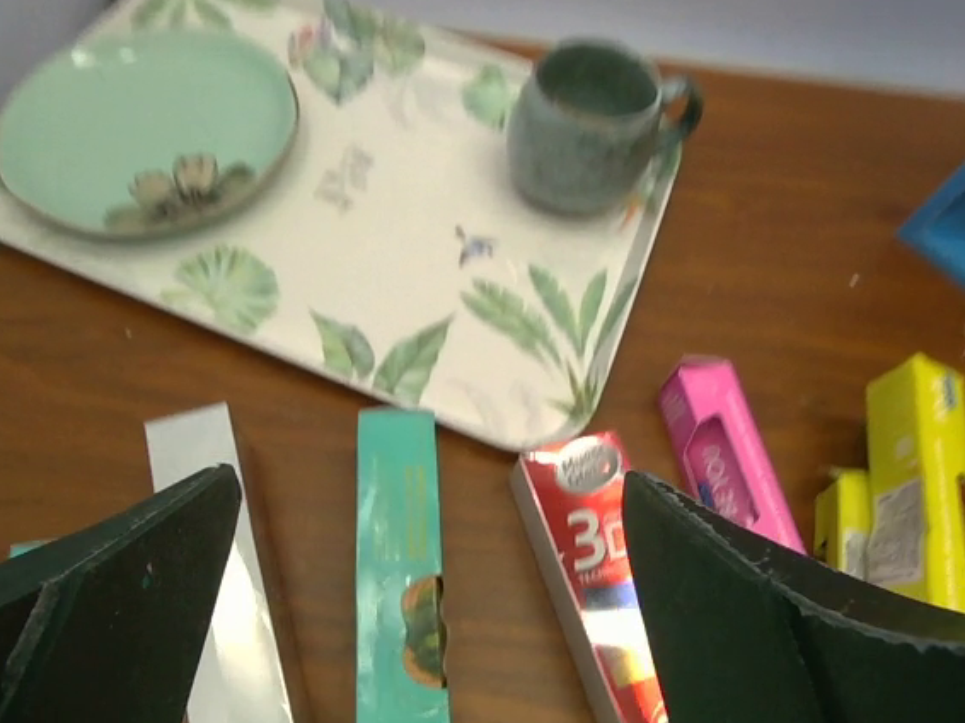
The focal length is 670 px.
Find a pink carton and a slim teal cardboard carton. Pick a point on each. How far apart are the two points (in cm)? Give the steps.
Pink carton: pixel (720, 451), depth ~ 36.7 cm
Slim teal cardboard carton: pixel (403, 701), depth ~ 27.9 cm
Gap across the image ~ 19.3 cm
Depth gap = 36.7 - 27.9 = 8.8 cm
Total distance = sqrt(gap across the image**2 + depth gap**2) = sqrt(19.3**2 + 8.8**2) = 21.2 cm
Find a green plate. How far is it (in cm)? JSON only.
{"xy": [140, 135], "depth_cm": 45.6}
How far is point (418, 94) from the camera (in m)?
0.511
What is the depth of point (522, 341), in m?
0.417
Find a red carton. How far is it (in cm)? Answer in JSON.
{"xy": [568, 485], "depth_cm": 34.0}
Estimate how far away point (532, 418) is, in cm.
39.4
